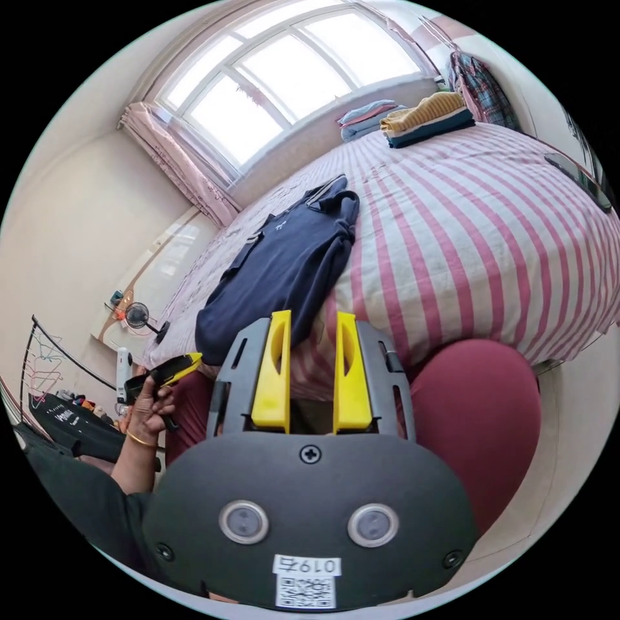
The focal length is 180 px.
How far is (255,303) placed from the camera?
410 mm

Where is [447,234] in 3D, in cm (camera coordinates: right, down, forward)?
(18.9, -11.3, 19.7)

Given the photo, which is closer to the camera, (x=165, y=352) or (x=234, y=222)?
(x=165, y=352)

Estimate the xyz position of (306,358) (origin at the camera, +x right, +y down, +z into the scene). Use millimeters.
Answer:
(-10, 74, 311)

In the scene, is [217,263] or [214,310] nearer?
[214,310]

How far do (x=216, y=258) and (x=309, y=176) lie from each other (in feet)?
3.34

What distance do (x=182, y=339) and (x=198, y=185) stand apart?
264.3 cm

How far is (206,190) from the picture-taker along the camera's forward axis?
2.10 m

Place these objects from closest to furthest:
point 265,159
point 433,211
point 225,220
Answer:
point 433,211 < point 265,159 < point 225,220

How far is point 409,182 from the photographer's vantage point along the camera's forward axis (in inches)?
13.16

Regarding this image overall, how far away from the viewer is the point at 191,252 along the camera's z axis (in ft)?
7.19

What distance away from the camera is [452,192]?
226 millimetres

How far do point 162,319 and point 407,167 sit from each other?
2287 millimetres

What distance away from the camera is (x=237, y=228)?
1.76 meters

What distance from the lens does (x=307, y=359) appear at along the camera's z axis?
30.9 centimetres

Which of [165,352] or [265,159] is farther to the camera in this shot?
[265,159]

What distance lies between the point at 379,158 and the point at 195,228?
2.80m

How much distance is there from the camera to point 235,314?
1.499ft

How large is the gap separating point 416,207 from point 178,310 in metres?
1.68

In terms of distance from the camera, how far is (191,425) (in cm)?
40.7

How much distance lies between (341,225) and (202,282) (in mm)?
1241

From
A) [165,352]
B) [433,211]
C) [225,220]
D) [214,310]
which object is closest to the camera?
[433,211]

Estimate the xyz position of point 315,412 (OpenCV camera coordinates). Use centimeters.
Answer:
(1.9, 57.8, 99.3)
